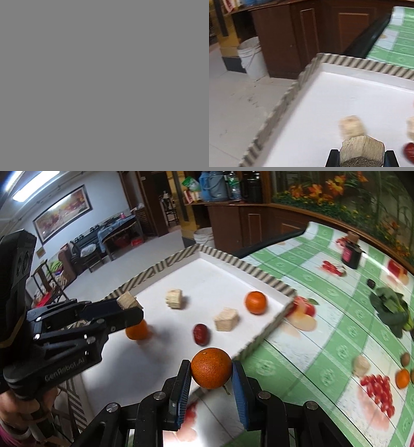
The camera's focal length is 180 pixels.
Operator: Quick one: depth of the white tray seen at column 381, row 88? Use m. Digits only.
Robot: 0.26
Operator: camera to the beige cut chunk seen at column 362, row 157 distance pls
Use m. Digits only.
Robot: 0.10
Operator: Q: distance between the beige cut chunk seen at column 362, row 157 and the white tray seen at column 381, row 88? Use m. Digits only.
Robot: 0.19
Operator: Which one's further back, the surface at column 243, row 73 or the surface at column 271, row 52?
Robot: surface at column 243, row 73
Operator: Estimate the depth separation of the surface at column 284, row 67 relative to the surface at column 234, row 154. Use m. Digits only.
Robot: 0.51
